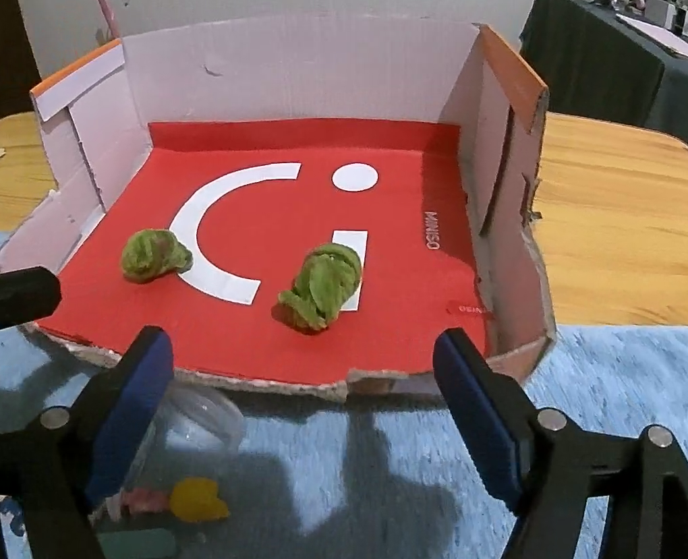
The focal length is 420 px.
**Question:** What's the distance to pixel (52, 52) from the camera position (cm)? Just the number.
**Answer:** 110.7

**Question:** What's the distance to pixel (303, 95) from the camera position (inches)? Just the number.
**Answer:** 11.0

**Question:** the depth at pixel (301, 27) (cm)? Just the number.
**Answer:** 24.3

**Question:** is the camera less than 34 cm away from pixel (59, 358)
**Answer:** Yes.

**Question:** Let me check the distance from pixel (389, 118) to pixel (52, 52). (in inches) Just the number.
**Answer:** 61.9

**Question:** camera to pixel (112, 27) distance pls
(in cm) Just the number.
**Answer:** 99.0

